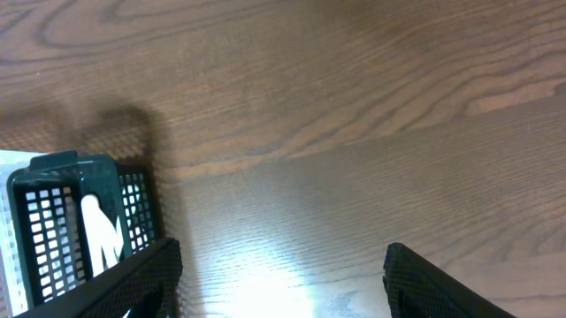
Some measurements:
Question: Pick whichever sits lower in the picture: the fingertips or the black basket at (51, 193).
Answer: The fingertips.

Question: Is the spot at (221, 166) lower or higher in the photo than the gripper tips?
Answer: Higher.

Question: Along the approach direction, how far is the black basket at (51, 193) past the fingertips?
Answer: 22.7 centimetres.

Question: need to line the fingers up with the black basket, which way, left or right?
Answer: Left.

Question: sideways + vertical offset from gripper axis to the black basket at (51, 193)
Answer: Left by 28.5 centimetres / down by 11.5 centimetres.

